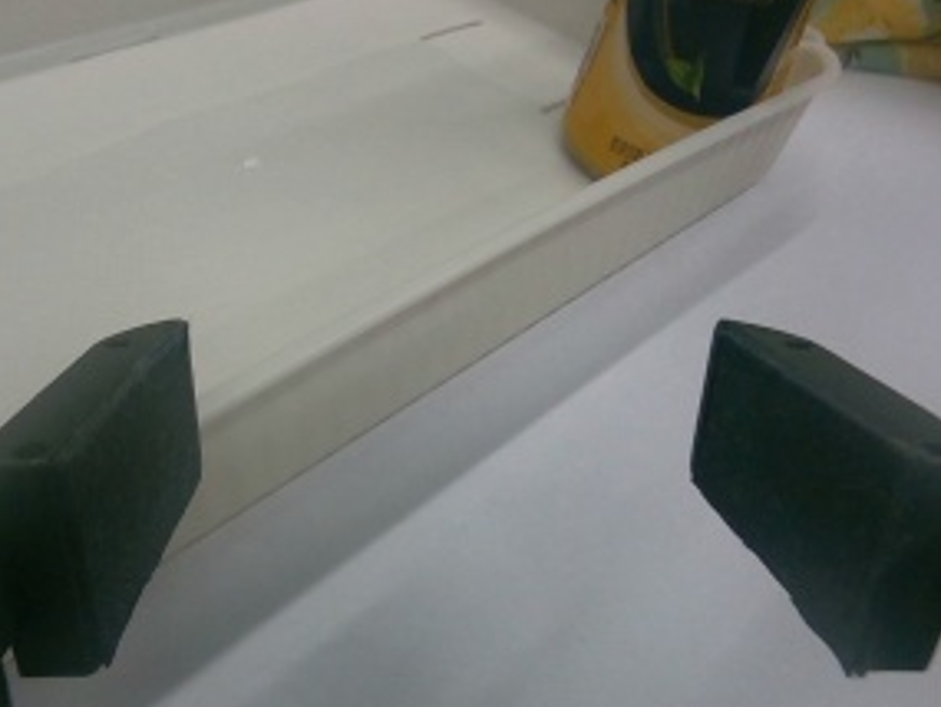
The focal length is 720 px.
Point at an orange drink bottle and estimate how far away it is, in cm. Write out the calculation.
Pixel: (695, 67)
Edges: (576, 84), (784, 84)
Size in pixels = 784 - 576 = 208 px
Actual size: about 5.8 cm
Depth = focal length * actual size / size in pixels = 720 * 5.8 / 208 = 20.1 cm
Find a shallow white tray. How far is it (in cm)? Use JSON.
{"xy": [480, 302], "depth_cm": 15.5}
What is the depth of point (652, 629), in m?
0.133
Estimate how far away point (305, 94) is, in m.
0.245
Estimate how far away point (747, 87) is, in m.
0.193
